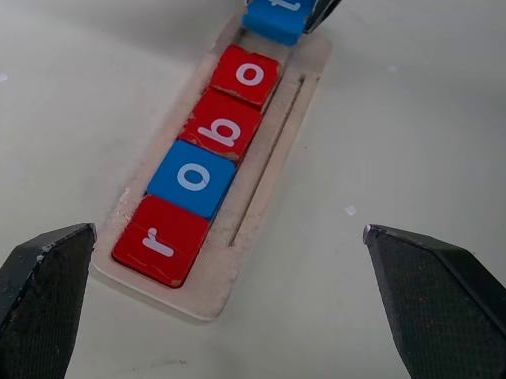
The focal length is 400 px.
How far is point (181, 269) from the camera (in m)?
0.15
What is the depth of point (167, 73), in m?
0.21
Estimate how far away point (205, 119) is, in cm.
18.3
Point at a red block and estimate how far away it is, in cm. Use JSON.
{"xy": [160, 242], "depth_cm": 15.7}
